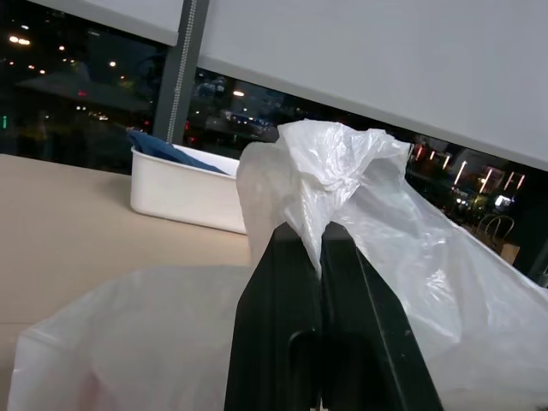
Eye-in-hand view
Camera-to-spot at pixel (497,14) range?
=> 89.0 cm
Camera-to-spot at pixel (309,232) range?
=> 7.3 cm
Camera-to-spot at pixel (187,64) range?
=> 80.5 cm
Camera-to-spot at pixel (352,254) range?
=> 7.0 cm
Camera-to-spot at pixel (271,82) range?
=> 89.7 cm
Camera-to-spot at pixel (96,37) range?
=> 80.4 cm
